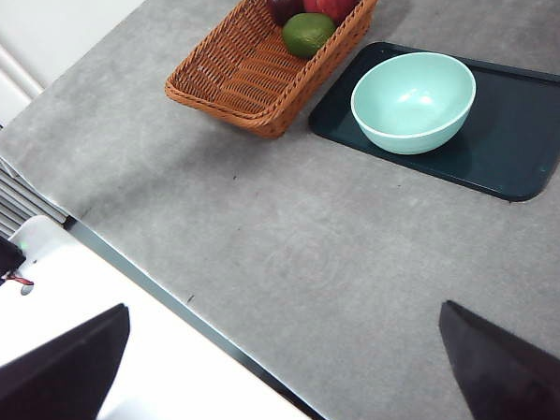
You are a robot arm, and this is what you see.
real distance the bowl seen at (413, 100) to pixel (141, 38): 53.0 centimetres
pixel (187, 376)–pixel (478, 211) distance: 31.8 centimetres
the bowl seen at (413, 100) distance from viewpoint: 48.0 centimetres
nearer item, pixel (478, 211) vs pixel (255, 75): Pixel (478, 211)
dist pixel (391, 362) to pixel (255, 75): 42.7 centimetres
camera depth of pixel (391, 362): 35.2 centimetres
